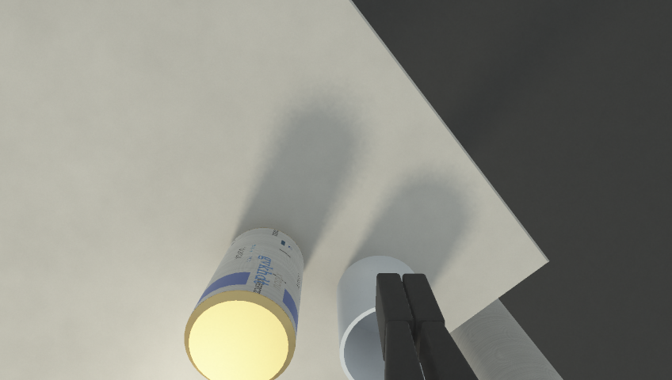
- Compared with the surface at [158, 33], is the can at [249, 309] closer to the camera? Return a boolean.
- true
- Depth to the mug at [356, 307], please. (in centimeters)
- roughly 31.2 centimeters
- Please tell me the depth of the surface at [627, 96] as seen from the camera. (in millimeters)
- roughly 1173 millimeters
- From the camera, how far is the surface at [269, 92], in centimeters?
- roughly 34.5 centimeters
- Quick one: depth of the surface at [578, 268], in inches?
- roughly 50.8 inches
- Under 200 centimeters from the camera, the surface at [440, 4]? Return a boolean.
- true
